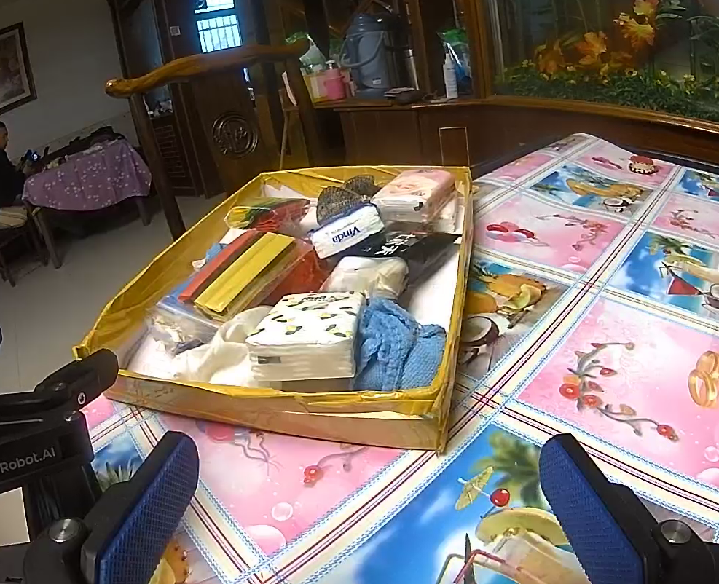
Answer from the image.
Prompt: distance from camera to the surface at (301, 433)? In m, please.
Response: Its depth is about 0.218 m.

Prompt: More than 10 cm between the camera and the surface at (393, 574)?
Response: yes

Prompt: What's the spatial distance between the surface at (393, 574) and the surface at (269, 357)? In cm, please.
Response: My estimate is 11.8 cm.

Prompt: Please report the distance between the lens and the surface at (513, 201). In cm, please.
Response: Roughly 45.9 cm from the viewpoint.

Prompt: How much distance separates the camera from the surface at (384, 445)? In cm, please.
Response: I'd estimate 20.8 cm.

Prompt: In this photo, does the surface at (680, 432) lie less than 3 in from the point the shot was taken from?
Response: no

